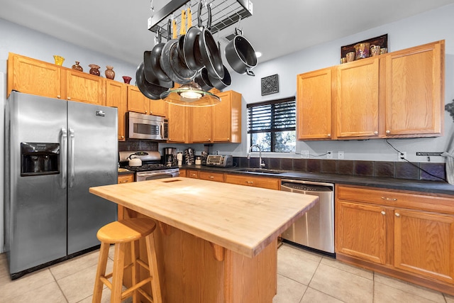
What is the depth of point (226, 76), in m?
1.506
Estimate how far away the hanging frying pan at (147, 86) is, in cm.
160.2
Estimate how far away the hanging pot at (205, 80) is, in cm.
155.9
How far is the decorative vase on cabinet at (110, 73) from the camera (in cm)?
316.1
